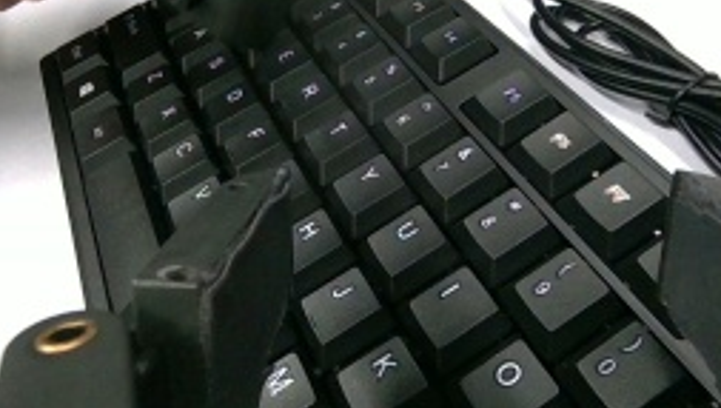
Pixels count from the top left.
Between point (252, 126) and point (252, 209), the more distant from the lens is point (252, 126).
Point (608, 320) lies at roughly 4 inches from the camera.
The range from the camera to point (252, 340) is 3 inches.
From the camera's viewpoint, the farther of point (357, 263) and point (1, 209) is point (1, 209).
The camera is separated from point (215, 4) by 6 inches.
